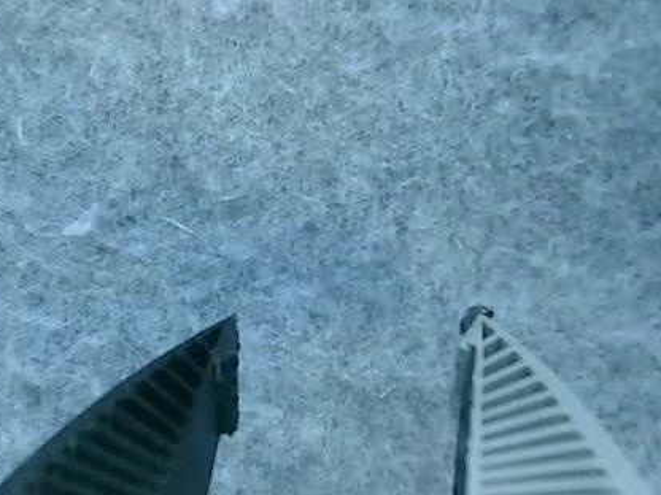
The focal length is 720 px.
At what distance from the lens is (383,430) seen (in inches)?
5.76

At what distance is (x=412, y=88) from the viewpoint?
142mm

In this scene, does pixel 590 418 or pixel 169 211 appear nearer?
pixel 590 418

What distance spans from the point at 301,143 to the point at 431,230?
0.031 meters

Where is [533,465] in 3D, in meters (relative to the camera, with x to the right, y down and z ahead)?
(0.026, 0.028, 0.096)

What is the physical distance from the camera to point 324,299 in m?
0.145

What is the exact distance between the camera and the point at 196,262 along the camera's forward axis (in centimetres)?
14.6

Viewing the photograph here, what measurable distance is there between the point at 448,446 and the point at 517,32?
0.269 feet

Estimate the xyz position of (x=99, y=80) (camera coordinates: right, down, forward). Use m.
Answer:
(-0.047, -0.034, 0.144)

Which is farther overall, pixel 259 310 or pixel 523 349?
pixel 259 310

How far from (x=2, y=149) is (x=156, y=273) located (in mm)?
42

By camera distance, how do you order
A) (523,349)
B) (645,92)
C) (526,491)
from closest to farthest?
1. (526,491)
2. (523,349)
3. (645,92)

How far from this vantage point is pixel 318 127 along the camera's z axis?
0.143 meters

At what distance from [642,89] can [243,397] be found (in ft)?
0.322

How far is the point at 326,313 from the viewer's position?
145mm

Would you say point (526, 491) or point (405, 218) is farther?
point (405, 218)

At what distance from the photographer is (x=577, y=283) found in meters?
0.143

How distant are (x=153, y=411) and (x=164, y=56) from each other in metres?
0.075

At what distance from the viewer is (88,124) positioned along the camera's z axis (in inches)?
5.68

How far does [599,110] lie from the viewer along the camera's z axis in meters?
0.141

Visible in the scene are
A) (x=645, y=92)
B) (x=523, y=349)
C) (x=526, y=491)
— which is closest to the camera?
(x=526, y=491)

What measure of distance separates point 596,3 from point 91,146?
0.103 metres

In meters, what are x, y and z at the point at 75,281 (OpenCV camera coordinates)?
(-0.053, 0.007, 0.147)
